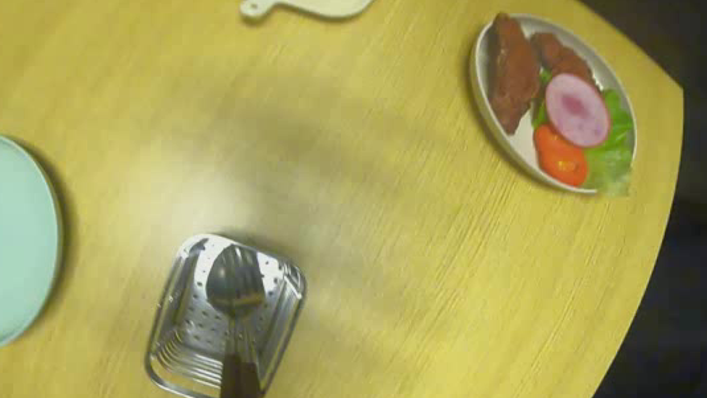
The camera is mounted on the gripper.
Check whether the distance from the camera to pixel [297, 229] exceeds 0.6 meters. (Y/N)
N
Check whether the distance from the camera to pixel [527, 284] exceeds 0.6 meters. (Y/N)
N
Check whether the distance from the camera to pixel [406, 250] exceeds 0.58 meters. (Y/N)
N
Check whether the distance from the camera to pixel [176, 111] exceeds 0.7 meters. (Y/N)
N
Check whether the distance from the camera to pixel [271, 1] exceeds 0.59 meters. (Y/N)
N
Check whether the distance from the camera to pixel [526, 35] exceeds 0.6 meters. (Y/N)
N
